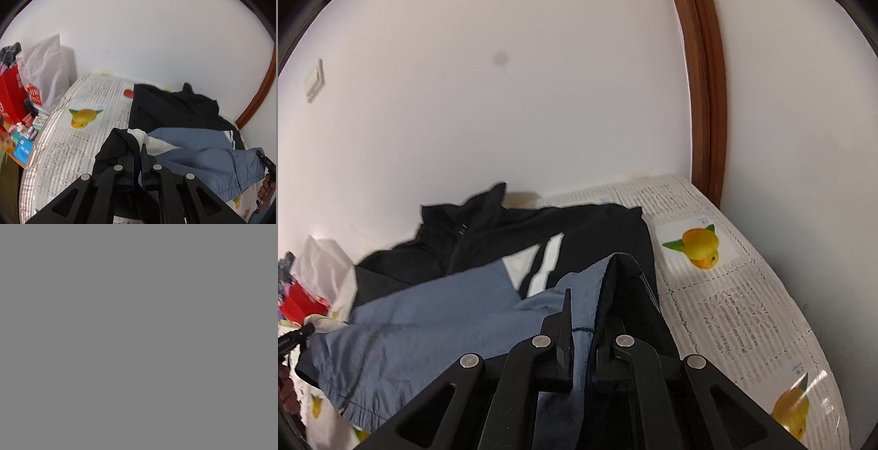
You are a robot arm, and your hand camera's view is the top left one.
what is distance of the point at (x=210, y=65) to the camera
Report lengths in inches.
11.9 inches
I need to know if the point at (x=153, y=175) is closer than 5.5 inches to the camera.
Yes
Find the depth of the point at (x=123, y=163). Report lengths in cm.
8.2 centimeters
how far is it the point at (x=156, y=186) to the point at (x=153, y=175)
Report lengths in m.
0.010 meters
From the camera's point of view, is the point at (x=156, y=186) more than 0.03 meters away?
Yes
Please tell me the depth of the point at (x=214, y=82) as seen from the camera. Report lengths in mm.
352 millimeters
